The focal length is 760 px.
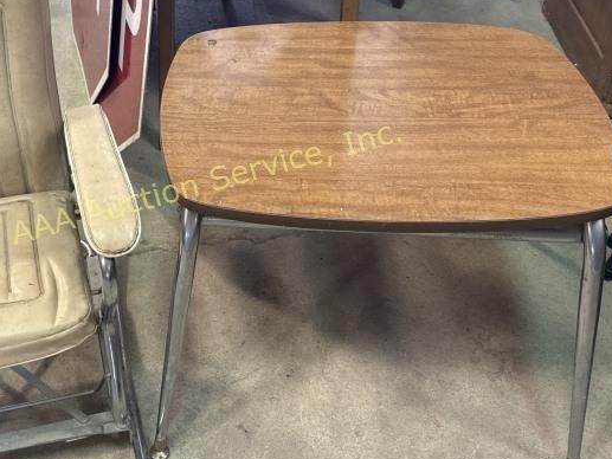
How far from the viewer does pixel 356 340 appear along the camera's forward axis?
4.95ft

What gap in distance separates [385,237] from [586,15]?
0.91m

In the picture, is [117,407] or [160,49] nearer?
[117,407]

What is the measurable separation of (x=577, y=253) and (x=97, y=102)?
1.09m

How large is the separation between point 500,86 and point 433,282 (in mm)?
525

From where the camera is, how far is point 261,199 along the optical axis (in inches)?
39.8

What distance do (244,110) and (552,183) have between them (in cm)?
44

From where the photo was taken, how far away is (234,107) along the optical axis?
1150mm

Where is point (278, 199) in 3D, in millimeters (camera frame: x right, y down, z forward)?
(-38, -41, 1016)

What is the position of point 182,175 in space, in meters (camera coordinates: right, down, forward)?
(-0.17, -0.07, 1.03)

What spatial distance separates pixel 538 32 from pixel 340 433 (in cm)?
149

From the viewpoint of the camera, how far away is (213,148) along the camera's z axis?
3.55ft

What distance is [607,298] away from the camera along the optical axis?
5.38ft

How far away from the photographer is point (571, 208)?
3.39 ft

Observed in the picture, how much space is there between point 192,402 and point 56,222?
425 millimetres

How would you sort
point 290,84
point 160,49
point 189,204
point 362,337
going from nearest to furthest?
point 189,204
point 290,84
point 362,337
point 160,49

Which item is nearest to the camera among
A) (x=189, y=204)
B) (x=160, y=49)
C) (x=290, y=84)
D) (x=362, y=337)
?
(x=189, y=204)

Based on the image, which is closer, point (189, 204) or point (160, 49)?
point (189, 204)

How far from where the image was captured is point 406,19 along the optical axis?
234 centimetres

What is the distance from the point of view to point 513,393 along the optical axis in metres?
1.46

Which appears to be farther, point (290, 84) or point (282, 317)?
point (282, 317)

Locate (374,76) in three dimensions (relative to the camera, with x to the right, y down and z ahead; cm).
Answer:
(11, -25, 124)

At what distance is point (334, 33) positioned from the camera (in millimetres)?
1320
